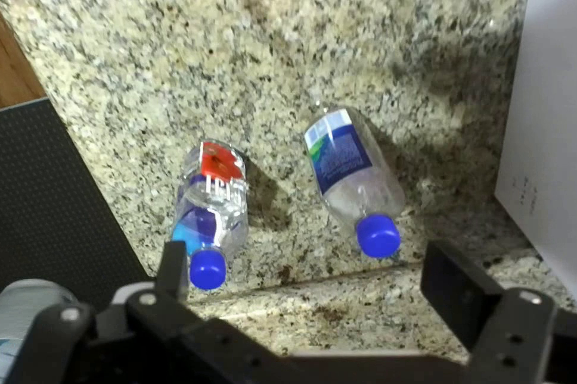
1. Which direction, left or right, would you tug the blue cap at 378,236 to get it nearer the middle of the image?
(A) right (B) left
(B) left
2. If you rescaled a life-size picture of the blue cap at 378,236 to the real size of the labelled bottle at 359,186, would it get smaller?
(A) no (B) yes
(A) no
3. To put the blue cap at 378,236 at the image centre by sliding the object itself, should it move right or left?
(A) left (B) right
(A) left
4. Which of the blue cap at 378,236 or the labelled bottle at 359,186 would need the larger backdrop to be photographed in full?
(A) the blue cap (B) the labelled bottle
(B) the labelled bottle
